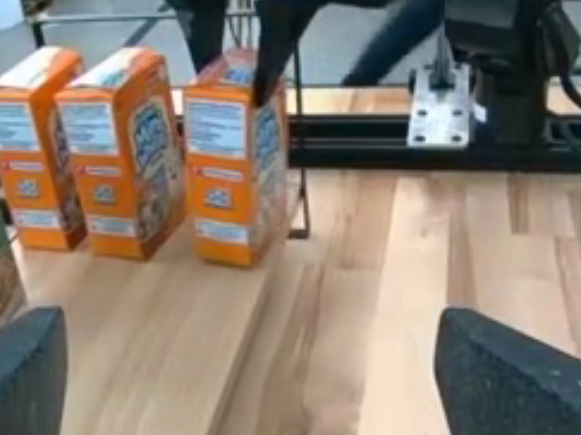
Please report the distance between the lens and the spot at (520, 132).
~67 cm
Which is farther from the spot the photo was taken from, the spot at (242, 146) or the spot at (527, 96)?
the spot at (527, 96)
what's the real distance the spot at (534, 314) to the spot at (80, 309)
~29 cm
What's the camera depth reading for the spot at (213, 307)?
~47 cm
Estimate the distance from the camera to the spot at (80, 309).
~48 cm
